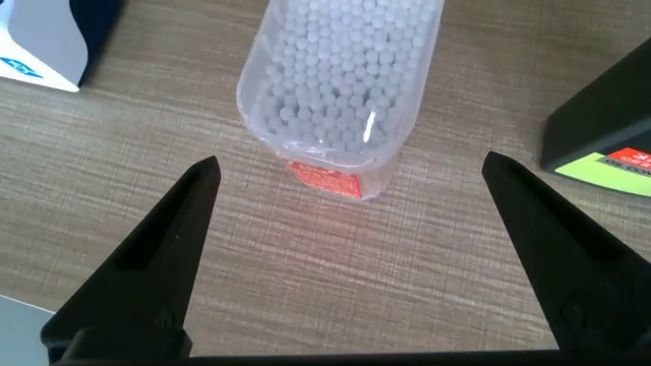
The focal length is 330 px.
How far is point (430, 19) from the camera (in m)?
0.110
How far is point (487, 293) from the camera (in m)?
0.157
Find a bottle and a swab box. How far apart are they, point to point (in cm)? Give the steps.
Bottle: at (600, 132), depth ~ 12.8 cm
Swab box: at (341, 102), depth ~ 10.8 cm
Offset across the image ~ 10.5 cm
Depth offset = 12.8 - 10.8 = 2.0 cm
Distance = sqrt(offset across the image**2 + depth offset**2) = sqrt(10.5**2 + 2.0**2) = 10.7 cm
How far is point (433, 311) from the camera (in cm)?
15.8
